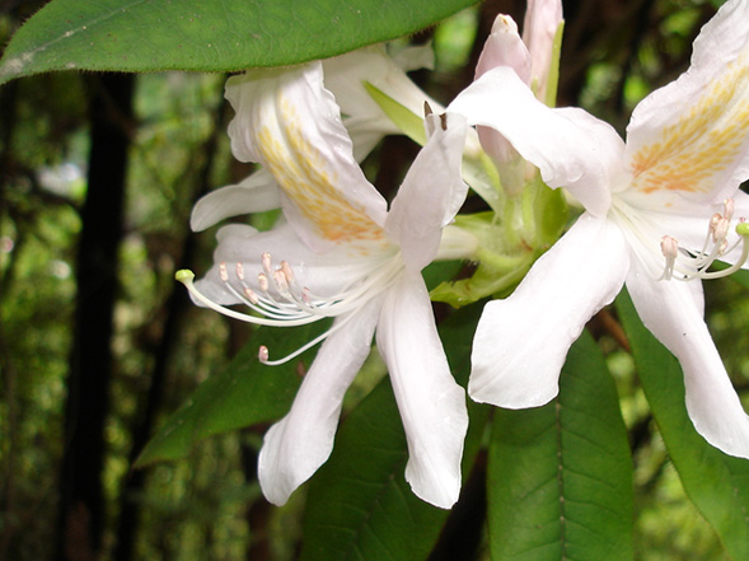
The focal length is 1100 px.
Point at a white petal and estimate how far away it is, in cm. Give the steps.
Location: (424, 391)
Endpoints: (403, 274), (446, 508)
Size in pixels = √((446 − 403)² + (508 − 274)²) = 238 px
Physical size ≈ 3.6 cm
Depth = focal length × physical size / size in pixels = 1100 × 3.6 / 238 = 16.6 cm
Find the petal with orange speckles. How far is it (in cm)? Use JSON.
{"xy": [717, 108], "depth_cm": 16.8}
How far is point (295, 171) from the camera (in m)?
0.175
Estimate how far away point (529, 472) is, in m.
0.191
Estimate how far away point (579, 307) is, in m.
0.159
